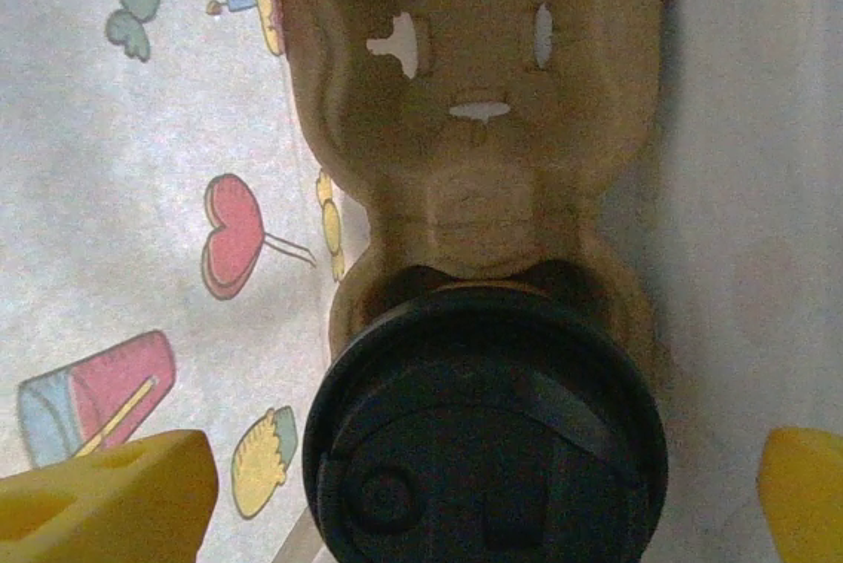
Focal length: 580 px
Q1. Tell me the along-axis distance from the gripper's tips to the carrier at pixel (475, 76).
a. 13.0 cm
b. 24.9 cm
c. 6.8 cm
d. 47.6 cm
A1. a. 13.0 cm

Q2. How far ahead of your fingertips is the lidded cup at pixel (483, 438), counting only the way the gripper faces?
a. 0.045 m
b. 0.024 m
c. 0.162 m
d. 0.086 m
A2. b. 0.024 m

